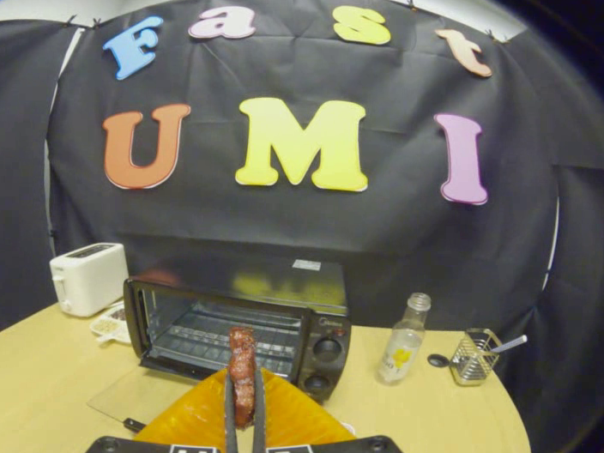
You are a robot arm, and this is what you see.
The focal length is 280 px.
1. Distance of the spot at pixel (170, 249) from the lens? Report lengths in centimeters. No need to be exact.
79 centimeters
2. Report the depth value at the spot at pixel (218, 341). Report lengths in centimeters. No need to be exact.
47 centimeters
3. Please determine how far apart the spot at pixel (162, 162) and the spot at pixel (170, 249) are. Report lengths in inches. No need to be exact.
12 inches
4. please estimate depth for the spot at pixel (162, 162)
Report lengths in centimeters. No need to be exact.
75 centimeters
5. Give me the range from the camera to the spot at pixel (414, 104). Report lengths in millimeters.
726 millimeters
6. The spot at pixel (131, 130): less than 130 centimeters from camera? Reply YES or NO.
YES
